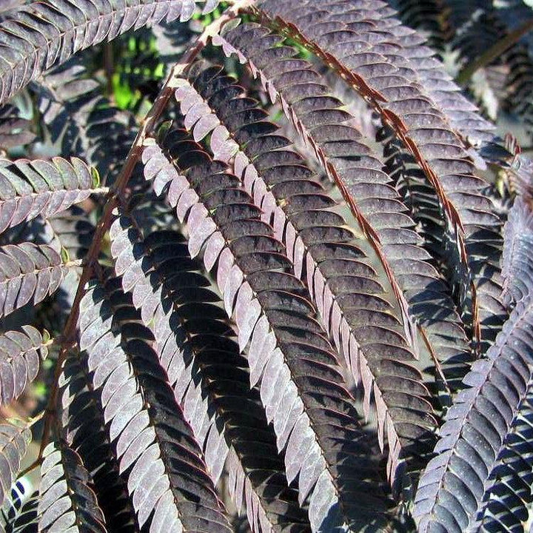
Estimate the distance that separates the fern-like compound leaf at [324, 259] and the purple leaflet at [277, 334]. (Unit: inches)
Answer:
0.8 inches
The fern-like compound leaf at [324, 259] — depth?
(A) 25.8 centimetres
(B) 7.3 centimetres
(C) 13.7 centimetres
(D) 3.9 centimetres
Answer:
(A)
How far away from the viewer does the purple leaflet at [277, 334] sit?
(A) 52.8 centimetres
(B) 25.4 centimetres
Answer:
(B)
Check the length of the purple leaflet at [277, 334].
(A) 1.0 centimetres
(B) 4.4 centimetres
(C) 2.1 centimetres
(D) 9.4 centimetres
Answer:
(D)
